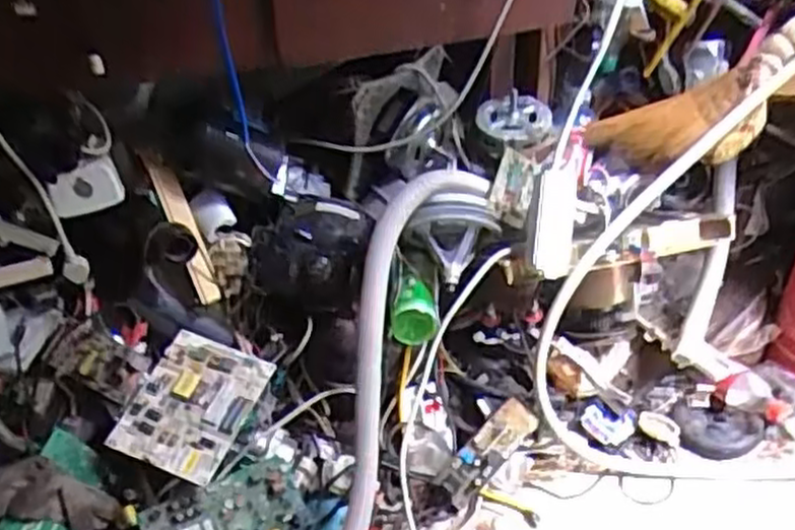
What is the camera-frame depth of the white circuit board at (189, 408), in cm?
104.4
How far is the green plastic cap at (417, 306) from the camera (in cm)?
112.3
